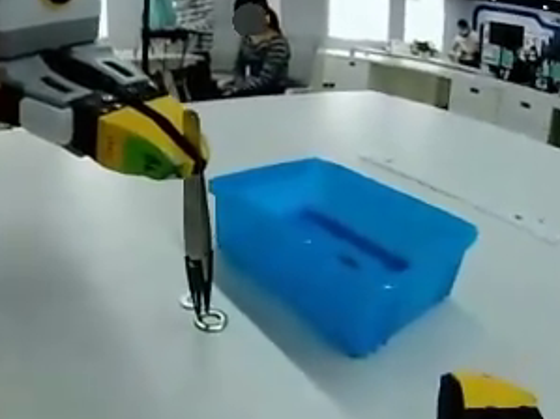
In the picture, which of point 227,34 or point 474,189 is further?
point 227,34

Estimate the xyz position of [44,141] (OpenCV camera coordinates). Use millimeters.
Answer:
(-365, -107, 531)

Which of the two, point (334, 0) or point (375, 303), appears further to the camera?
point (334, 0)

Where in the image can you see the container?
[347,249]

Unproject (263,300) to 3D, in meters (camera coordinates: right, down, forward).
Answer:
(-0.010, 0.058, 0.250)

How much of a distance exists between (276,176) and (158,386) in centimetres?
20.0

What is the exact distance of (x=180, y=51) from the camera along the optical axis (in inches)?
85.06

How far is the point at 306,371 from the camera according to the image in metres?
0.198

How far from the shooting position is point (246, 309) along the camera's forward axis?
241 millimetres

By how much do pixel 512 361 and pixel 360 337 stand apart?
10.7cm

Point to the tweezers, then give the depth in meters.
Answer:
[197,234], 0.189 meters

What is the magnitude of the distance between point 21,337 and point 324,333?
0.180 meters

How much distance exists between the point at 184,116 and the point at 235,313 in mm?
121

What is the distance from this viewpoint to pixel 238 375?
192 mm

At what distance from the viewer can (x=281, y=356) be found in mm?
207

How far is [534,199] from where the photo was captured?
458mm

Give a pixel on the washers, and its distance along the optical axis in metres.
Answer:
[208, 322], 0.226 metres

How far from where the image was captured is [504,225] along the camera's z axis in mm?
380

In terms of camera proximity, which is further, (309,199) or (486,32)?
(486,32)

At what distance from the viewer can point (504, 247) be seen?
1.099 feet
